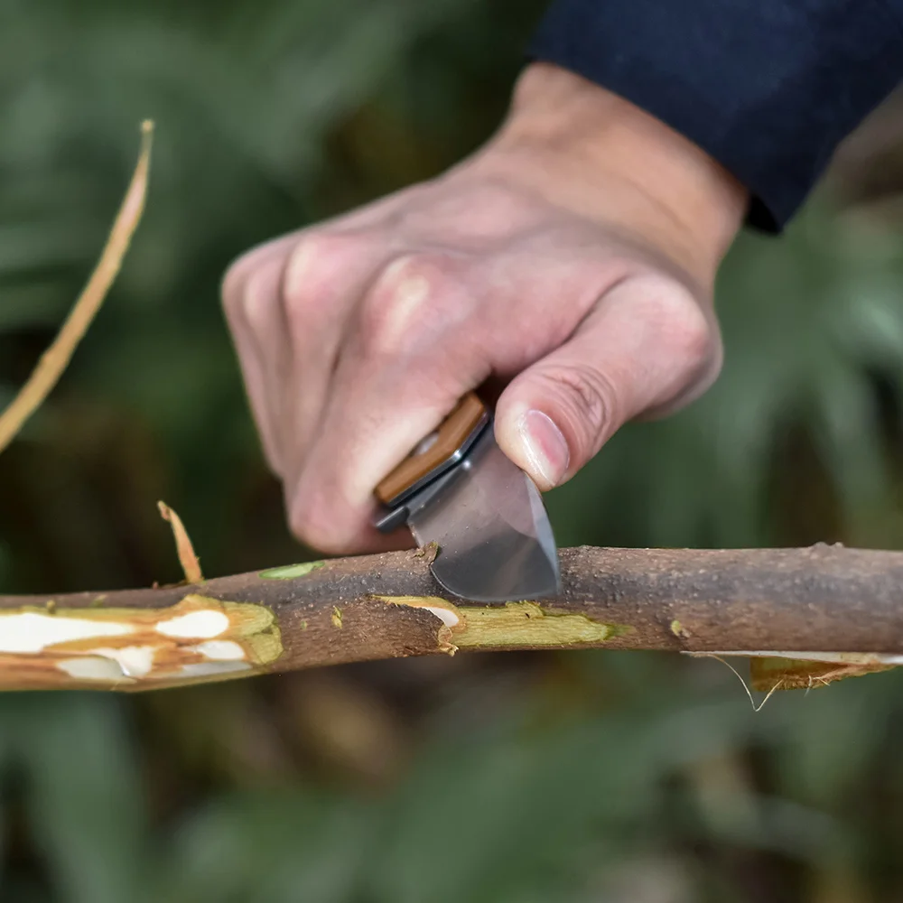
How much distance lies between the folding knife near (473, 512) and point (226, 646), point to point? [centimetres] 7.0 cm.
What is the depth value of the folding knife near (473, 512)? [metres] 0.338 m.
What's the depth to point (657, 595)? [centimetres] 29.5 cm.
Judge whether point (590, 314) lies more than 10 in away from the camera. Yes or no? Yes.
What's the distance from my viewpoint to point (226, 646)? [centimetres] 33.3 cm.
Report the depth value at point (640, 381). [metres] 0.368 m.
